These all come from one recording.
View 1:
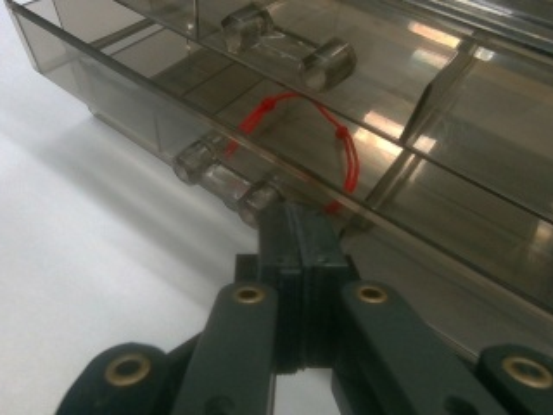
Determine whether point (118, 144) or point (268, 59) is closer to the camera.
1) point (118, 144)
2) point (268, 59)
2

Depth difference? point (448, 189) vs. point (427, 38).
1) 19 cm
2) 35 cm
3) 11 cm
3

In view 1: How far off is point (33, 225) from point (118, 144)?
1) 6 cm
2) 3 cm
1

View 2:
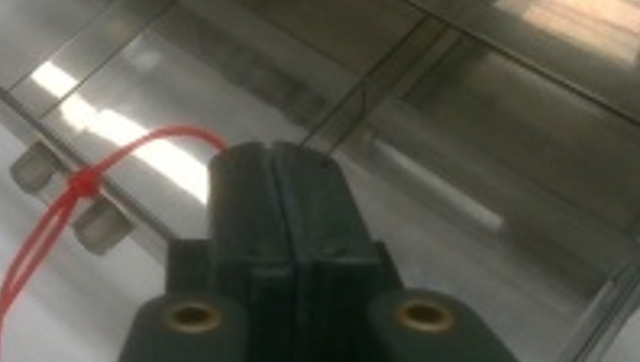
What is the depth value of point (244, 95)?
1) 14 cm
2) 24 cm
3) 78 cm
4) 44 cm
2

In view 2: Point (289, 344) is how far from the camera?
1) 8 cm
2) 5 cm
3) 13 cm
1

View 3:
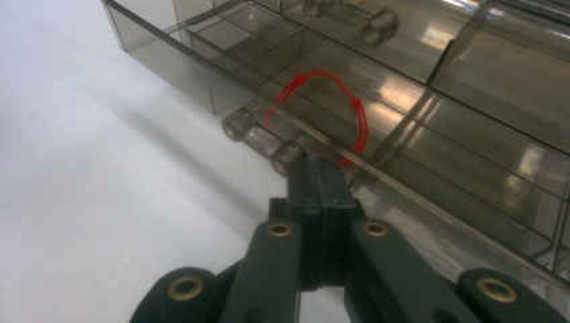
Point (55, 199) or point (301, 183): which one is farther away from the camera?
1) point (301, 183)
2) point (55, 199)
2

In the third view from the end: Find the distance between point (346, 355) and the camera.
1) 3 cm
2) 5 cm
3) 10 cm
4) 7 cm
4

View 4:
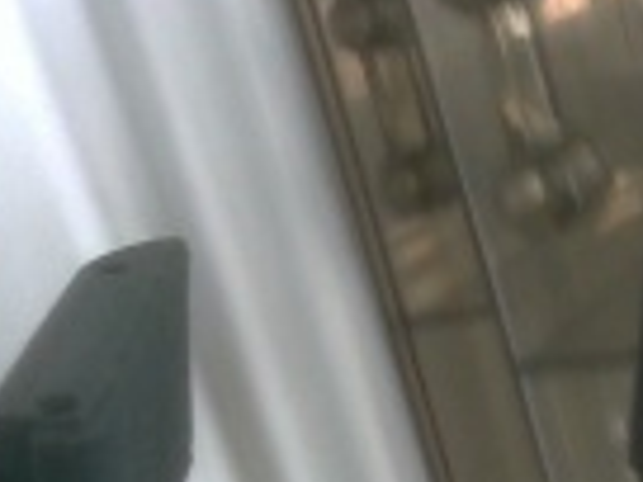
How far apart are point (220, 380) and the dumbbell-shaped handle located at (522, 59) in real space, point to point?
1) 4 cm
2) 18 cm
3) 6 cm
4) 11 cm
3

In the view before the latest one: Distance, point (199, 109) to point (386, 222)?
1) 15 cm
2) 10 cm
1

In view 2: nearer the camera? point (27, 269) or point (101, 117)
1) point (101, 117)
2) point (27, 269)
2

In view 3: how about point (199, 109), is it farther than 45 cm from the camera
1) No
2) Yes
1

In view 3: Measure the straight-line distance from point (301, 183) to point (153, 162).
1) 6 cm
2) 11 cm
2

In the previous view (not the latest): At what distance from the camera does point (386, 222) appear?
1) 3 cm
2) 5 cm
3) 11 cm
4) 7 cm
4

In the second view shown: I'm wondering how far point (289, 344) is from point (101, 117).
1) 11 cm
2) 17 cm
2

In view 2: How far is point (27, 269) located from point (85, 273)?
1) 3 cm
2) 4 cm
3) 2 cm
3

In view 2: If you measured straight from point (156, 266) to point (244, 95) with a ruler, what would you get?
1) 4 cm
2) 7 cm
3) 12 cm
2

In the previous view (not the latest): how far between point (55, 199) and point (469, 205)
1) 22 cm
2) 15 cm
1

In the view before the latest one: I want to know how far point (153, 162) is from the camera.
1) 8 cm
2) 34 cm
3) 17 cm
3

